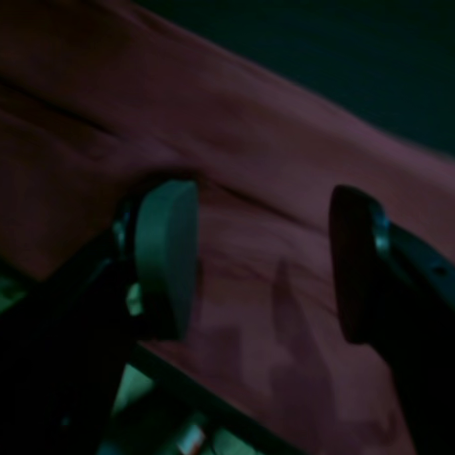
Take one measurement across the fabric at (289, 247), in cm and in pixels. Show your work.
Real size: about 19.1 cm
Opposite edges: (222, 396), (350, 115)
Size in pixels = sqrt((350 - 222)^2 + (396 - 115)^2) = 309 px
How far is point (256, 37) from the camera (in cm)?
25.0
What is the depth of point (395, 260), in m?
0.08
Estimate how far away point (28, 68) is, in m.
0.28
